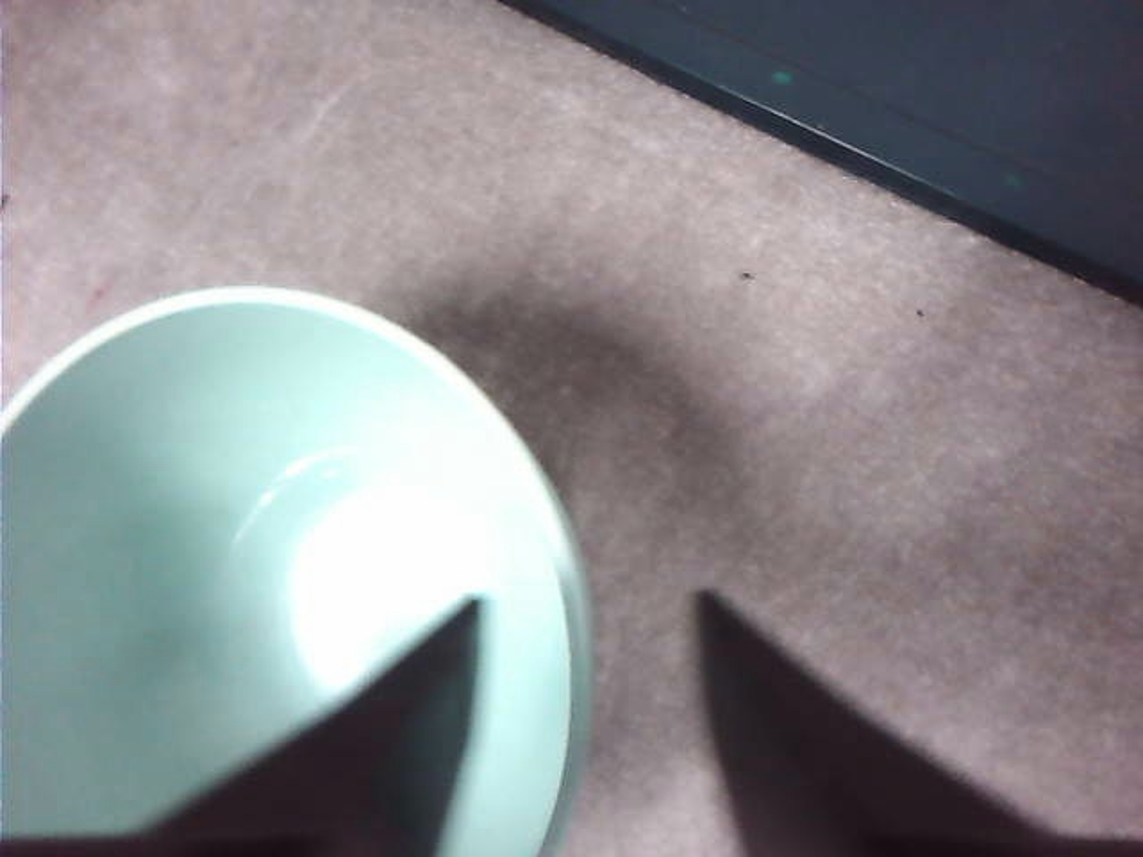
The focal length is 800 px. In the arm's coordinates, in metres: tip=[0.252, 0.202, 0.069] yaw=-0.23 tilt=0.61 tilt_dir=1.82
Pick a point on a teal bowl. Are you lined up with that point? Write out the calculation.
Teal bowl: pixel (259, 486)
Spot straight below the gripper: (592, 619)
Gap right in the picture ≈ -0.080 m
Gap up in the picture ≈ 0.023 m
Picture right, in the arm's axes = (cos(yaw), sin(yaw)) = (cos(-0.23), sin(-0.23)) = (0.974, -0.228)
Picture up, in the arm's axes = (-sin(yaw), cos(yaw)) = (0.228, 0.974)
Move = gap right · picture right + gap up · picture up = -0.080 · (0.974, -0.228) + 0.023 · (0.228, 0.974) = (-0.073, 0.041) m
New position = tip + move = (0.252, 0.202) + (-0.073, 0.041) = (0.179, 0.243) m
Distance to move = √((-0.073)² + 0.041²) = 0.084 m
Lined up (within 0.02 m)? 0.084 ≥ 0.02, so no
